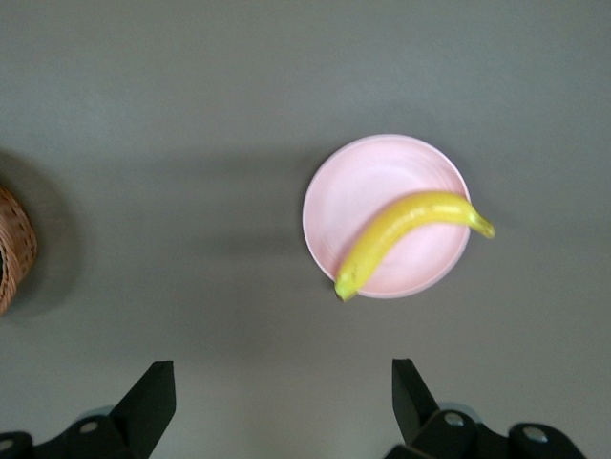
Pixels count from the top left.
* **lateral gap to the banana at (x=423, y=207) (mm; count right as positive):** 142
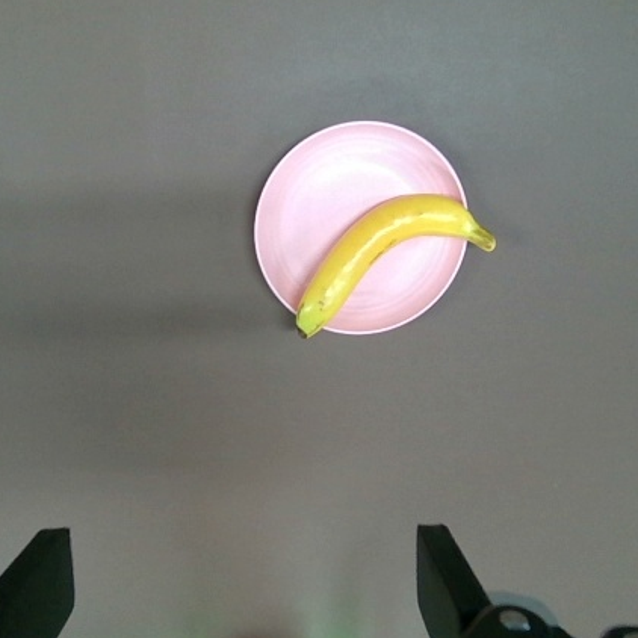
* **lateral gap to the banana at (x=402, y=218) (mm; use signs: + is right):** 120
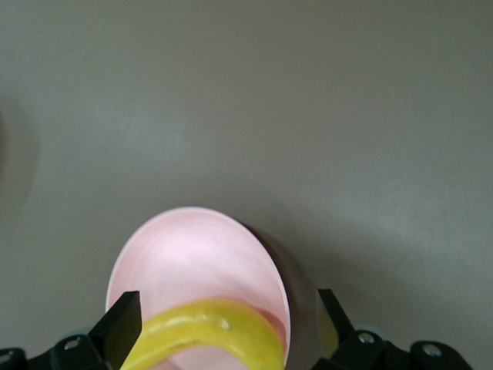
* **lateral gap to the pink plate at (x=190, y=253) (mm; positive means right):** -47
